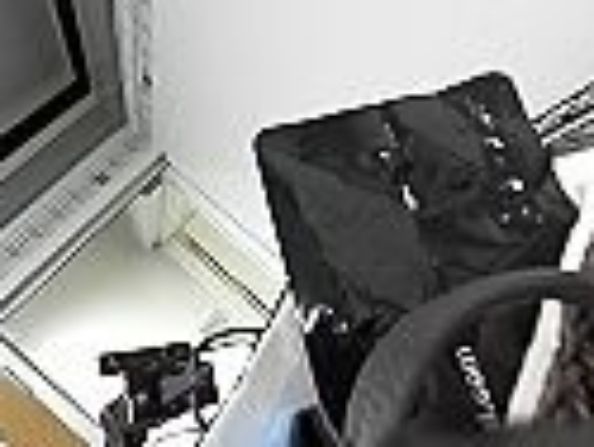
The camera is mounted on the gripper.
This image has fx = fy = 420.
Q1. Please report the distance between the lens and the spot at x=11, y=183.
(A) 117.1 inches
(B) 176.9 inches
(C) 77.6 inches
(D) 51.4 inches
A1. D

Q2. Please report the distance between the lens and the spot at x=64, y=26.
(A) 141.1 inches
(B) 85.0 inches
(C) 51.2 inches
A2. C

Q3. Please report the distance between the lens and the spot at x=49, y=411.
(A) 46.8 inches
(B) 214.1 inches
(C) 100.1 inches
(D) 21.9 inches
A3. A

